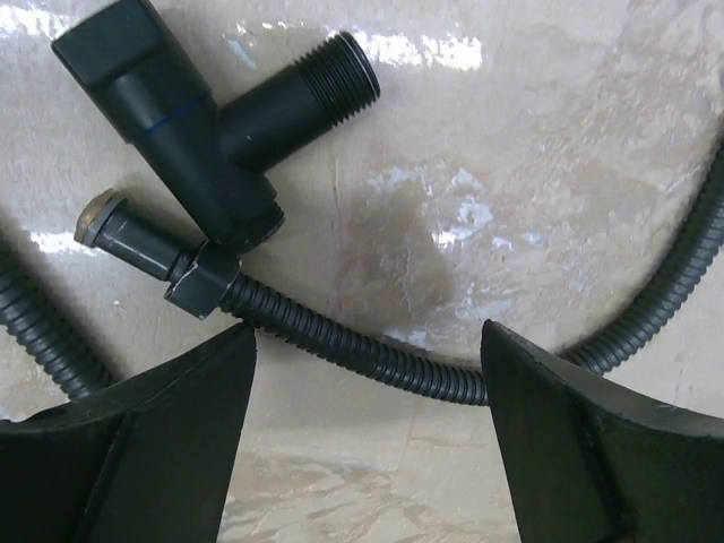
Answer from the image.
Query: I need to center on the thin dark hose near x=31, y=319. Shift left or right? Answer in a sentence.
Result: To bring the tool in line with the thin dark hose near x=31, y=319, nudge it left.
